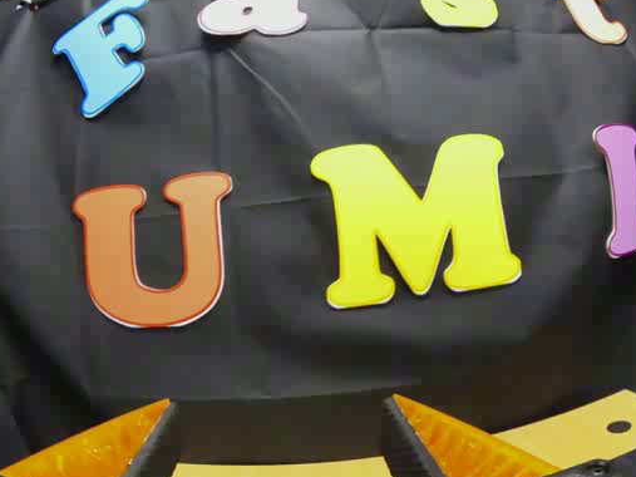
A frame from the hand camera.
<question>Could you tell me how far apart the pale yellow wooden table at (592, 429) and the spot at (213, 473) really are (centimeters)? Tell me briefly.</question>
<answer>Looks like 68.0 cm.</answer>
<question>Which sits in front relative to the camera, the spot at (186, 0) or the spot at (213, 473)? Answer in a sentence.</question>
<answer>The spot at (213, 473) is closer to the camera.</answer>
<question>Is it more than 40 cm from the camera to the pale yellow wooden table at (592, 429)?</question>
<answer>Yes.</answer>
<question>In this picture, how far from the camera is the spot at (223, 239) (centimeters)? Tell me briefly.</question>
<answer>About 64.6 cm from the camera.</answer>
<question>Find the depth of the spot at (601, 241). Report lengths in centimeters. Tell me briefly.</question>
<answer>About 59.6 cm from the camera.</answer>
<question>How far off is the spot at (344, 59) from whoever took this picture (centimeters)? Answer in a sentence.</question>
<answer>The spot at (344, 59) sits about 65.9 cm away.</answer>
